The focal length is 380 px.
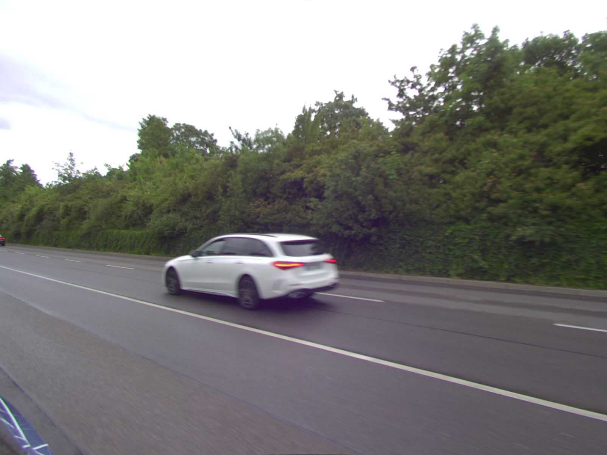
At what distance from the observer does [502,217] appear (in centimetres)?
1018

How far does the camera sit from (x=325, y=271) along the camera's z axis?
610 centimetres

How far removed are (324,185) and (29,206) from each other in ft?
143

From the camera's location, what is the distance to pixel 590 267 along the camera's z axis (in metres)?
8.60

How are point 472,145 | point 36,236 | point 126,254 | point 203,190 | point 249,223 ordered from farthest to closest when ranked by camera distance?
1. point 36,236
2. point 126,254
3. point 203,190
4. point 249,223
5. point 472,145

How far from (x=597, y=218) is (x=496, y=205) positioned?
2.26 m

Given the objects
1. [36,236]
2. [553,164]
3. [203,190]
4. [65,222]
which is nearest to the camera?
[553,164]

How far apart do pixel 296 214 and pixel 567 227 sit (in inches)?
367

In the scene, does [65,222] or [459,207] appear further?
[65,222]

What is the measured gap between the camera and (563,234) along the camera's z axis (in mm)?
9106

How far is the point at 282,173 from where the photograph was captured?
17.7 meters

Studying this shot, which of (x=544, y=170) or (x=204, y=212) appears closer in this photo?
(x=544, y=170)

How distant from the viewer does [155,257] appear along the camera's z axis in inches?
846

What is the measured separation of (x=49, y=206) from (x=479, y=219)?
135ft

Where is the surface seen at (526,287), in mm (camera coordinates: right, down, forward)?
(5377, 1413, 9018)

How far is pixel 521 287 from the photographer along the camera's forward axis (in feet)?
29.9

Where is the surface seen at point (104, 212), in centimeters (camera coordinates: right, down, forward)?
(-1497, -112, 2876)

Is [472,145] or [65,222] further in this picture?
[65,222]

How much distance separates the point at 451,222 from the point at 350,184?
11.4 feet

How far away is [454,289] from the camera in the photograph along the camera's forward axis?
29.8 feet

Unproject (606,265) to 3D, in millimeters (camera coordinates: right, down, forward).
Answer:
(6841, 829, 8420)

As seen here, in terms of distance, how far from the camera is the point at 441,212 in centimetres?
1136

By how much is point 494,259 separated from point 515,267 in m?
0.53
